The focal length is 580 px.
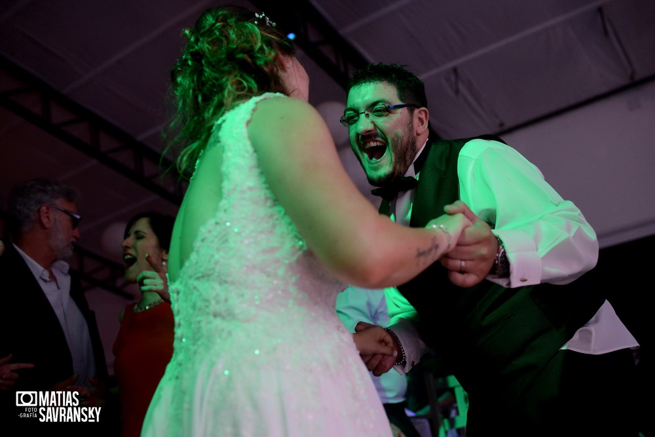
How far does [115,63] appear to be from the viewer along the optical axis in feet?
21.3

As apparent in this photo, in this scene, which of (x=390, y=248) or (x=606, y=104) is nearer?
(x=390, y=248)

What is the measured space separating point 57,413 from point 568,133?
6005 mm

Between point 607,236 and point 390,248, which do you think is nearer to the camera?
point 390,248

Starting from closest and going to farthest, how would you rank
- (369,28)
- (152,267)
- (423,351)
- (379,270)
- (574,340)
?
(379,270) < (574,340) < (423,351) < (152,267) < (369,28)

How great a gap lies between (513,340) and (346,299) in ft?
6.25

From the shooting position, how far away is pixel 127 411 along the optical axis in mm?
2633

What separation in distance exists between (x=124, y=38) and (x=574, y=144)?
5.17m

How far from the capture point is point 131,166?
878 centimetres

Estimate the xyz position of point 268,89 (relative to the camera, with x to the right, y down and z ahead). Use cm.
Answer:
(-14, -30, 134)

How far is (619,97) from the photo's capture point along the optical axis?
21.4 feet

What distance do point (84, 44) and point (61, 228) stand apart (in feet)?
11.2

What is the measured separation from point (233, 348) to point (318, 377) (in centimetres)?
16

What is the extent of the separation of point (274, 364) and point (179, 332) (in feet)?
0.95

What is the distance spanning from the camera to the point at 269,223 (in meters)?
1.11

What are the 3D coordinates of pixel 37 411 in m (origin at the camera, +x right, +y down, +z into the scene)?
(-1.49, 0.99, 2.96)

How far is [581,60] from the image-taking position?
6098mm

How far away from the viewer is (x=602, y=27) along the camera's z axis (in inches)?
224

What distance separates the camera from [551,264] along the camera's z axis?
1607 mm

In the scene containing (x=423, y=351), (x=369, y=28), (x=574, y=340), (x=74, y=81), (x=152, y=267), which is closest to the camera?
(x=574, y=340)

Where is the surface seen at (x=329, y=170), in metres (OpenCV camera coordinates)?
(0.00, -0.08, 1.01)

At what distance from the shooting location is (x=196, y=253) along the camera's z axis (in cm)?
114
